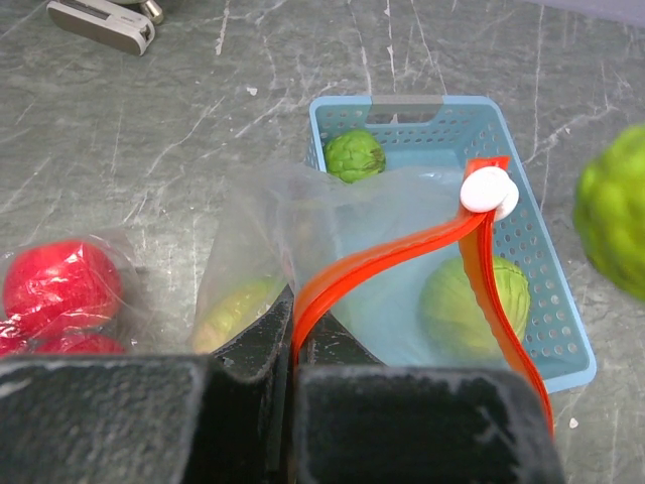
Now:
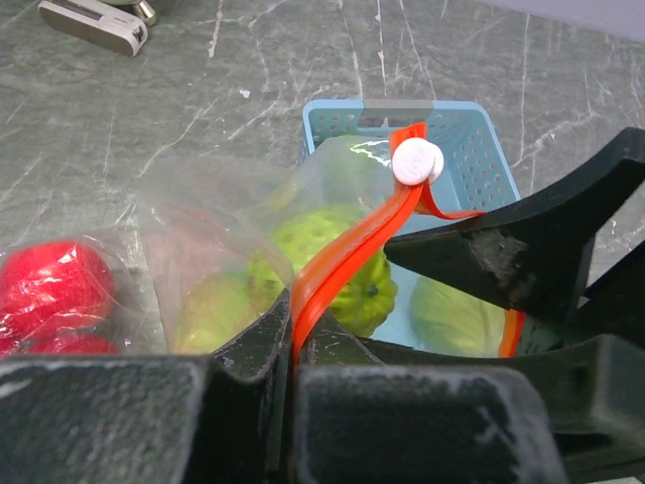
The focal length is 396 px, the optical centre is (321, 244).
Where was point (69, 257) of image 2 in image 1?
[75, 257]
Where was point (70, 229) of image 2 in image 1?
[78, 228]
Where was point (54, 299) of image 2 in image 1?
[61, 299]
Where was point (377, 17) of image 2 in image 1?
[386, 11]
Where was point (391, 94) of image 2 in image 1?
[400, 89]
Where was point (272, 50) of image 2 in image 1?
[280, 47]
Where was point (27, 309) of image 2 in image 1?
[34, 308]
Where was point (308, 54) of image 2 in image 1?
[316, 51]
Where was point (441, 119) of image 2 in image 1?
[452, 114]
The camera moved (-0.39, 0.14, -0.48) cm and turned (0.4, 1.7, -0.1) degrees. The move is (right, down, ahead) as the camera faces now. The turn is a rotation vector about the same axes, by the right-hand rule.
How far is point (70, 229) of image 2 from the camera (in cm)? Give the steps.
Match in image 1: (78, 228)
Lens distortion: small
Without the rotation = (78, 228) rotated by (-0.4, -1.7, 0.1) degrees = (62, 230)
Parallax in x = 62 - 70 = -8 px, too small to triangulate
Depth ≈ 36.7 cm
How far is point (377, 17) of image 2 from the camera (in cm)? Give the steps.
Match in image 1: (386, 11)
Lens distortion: small
Without the rotation = (386, 11) rotated by (-0.4, -1.7, 0.1) degrees = (374, 16)
Parallax in x = 374 - 377 = -3 px, too small to triangulate
Depth ≈ 57.0 cm
